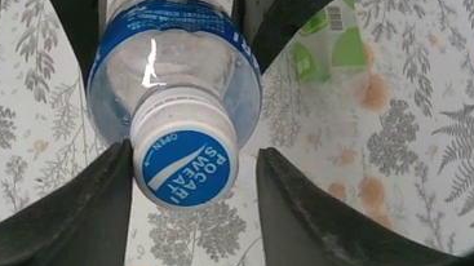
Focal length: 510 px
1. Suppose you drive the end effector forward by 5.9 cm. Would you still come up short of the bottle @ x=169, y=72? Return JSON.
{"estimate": false}
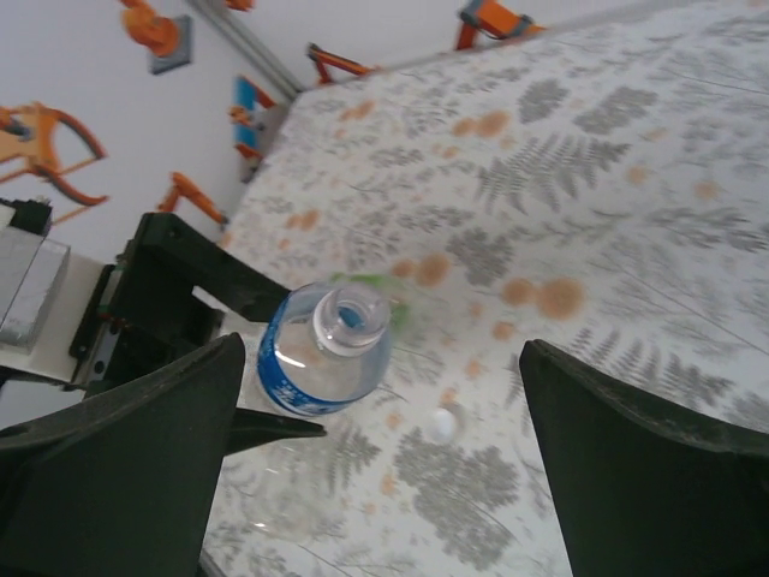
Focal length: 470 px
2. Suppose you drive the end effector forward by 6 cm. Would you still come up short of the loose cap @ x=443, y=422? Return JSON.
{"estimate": true}
